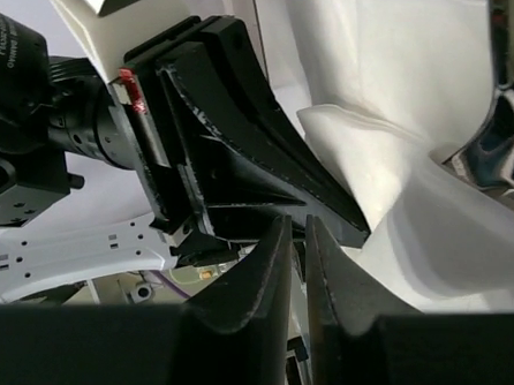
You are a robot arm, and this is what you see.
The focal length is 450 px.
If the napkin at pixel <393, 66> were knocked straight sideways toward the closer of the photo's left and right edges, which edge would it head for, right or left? right
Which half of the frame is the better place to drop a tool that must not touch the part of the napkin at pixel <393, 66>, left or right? left
